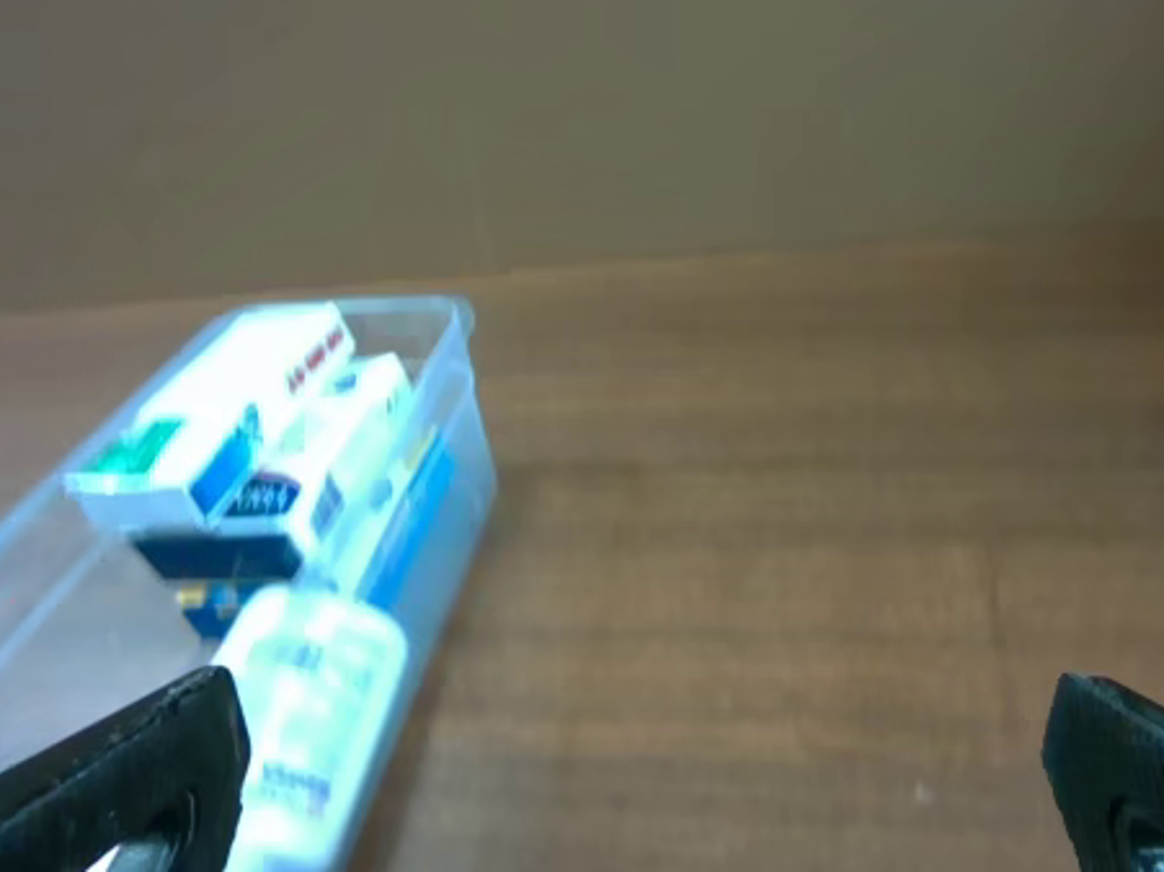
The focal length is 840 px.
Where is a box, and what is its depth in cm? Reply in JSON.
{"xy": [163, 475], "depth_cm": 28.9}
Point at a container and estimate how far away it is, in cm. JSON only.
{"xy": [47, 635], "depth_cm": 29.4}
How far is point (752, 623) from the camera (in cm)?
33.8
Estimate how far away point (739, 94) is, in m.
0.529
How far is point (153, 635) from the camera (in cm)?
33.7
